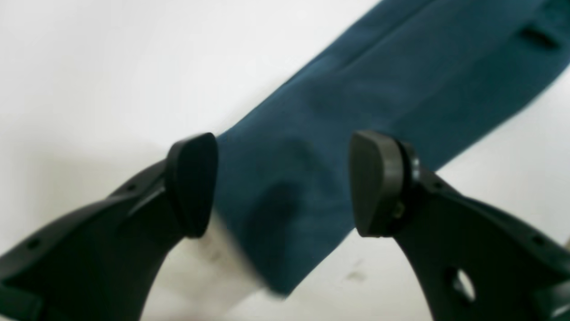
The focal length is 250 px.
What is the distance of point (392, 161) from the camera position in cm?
7.4

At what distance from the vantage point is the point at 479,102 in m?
0.194

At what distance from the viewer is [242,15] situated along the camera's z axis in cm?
20.4

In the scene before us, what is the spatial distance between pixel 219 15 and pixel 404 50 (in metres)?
0.154

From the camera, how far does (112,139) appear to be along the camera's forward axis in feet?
0.691

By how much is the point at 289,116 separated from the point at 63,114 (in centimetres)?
19.6

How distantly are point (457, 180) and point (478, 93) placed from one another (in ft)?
0.237

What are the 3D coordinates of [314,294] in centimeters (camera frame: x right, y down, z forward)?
(2.4, 10.8, 19.6)

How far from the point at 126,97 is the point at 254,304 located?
0.666 feet

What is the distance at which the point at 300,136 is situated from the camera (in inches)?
7.46

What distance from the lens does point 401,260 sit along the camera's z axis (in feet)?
0.635

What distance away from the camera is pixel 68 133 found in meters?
0.214

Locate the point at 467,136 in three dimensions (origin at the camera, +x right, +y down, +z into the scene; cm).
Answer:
(14.9, -1.9, 19.7)

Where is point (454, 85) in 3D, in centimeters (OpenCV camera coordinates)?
(13.7, -6.0, 19.5)

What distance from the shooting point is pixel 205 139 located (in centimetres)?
10.1

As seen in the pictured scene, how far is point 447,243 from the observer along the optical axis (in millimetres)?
65

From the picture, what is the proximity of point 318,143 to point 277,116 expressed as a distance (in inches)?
1.59

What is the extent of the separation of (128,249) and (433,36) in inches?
9.48
